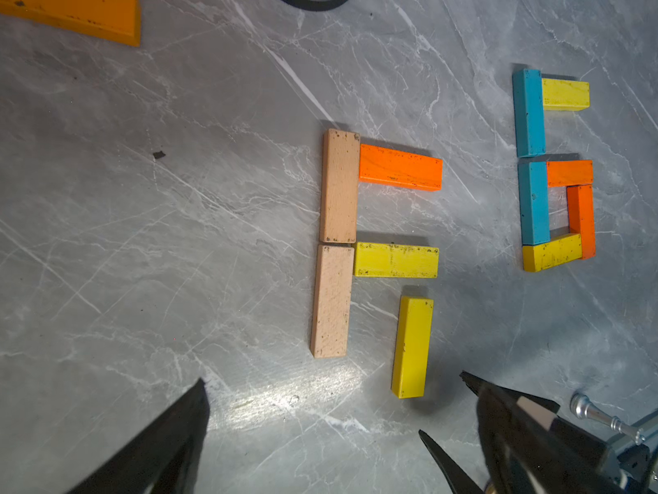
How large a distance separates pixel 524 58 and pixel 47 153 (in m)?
0.46

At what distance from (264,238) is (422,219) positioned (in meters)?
0.16

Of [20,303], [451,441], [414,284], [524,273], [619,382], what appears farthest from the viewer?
[619,382]

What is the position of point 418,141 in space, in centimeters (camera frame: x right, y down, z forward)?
(8.9, -9.8, 26.9)

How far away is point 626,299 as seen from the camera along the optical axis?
394mm

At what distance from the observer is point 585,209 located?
334mm

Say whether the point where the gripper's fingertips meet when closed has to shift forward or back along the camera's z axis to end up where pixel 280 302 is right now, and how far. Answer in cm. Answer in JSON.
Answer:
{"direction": "forward", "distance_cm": 14.0}

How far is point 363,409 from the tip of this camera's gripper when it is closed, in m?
0.20

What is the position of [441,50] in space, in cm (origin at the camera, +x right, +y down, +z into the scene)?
(11.6, -18.8, 27.4)

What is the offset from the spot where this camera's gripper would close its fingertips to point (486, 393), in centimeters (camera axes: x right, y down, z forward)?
(4.7, -0.3, -0.5)

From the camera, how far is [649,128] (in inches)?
15.62

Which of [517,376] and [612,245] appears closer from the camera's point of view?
[517,376]

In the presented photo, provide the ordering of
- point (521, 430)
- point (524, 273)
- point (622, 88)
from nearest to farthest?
1. point (521, 430)
2. point (524, 273)
3. point (622, 88)

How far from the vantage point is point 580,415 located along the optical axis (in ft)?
1.15

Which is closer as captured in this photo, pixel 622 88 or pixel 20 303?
pixel 20 303

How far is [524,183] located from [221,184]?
324mm

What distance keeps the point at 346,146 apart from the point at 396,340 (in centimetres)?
17.9

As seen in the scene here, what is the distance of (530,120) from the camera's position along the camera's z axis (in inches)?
11.71

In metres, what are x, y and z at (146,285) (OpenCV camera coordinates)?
(-0.130, 0.025, 0.206)

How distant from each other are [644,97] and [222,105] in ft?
1.97

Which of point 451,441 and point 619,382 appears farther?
point 619,382

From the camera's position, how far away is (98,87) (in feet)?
0.63

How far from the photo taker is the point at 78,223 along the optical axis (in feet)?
0.63

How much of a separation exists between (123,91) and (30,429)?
8.50 inches

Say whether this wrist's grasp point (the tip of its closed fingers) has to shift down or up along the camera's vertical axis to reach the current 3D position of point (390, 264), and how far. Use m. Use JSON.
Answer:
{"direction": "up", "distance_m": 0.034}

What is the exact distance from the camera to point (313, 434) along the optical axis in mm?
250

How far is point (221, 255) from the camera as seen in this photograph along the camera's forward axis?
220 mm
